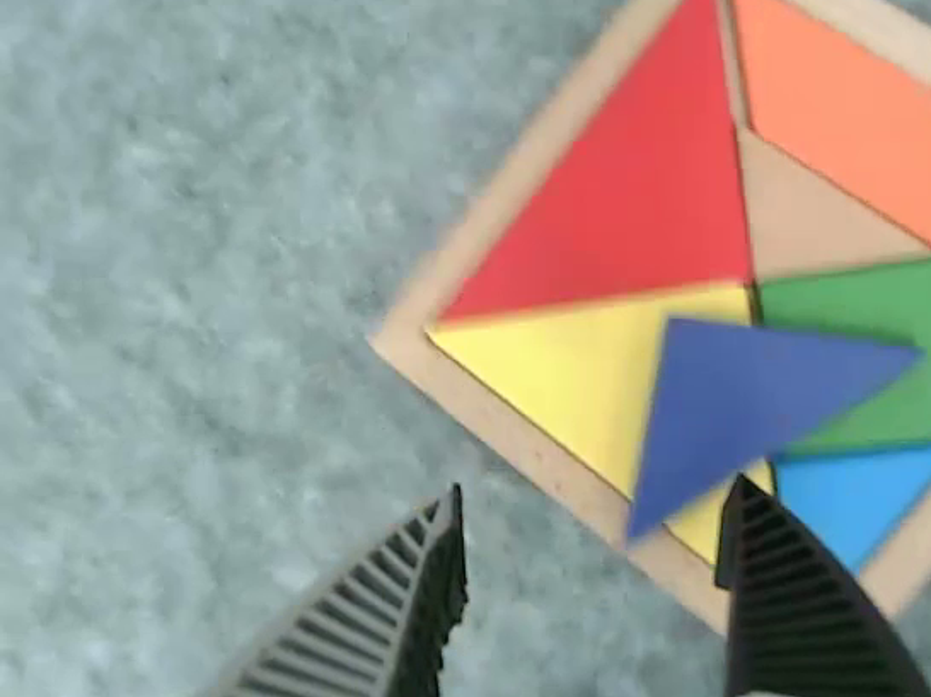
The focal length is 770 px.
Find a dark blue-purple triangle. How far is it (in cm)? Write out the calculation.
Location: (751, 396)
Edges: (695, 318), (776, 451)
Size in the image = √((776 - 695)² + (451 - 318)²) = 156 px
Actual size ≈ 3.1 cm
Distance = focal length · actual size / size in the image = 770 · 3.1 / 156 = 15.3 cm
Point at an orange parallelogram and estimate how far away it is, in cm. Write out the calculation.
Location: (844, 106)
Edges: (810, 170), (883, 59)
Size in the image = √((883 - 810)² + (170 - 59)²) = 133 px
Actual size ≈ 2.6 cm
Distance = focal length · actual size / size in the image = 770 · 2.6 / 133 = 15.1 cm
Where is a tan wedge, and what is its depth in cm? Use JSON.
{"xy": [802, 225], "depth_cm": 15.8}
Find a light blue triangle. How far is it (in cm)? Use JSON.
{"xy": [853, 489], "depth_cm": 15.3}
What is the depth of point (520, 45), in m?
0.178
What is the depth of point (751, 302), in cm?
16.0
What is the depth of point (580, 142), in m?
0.167
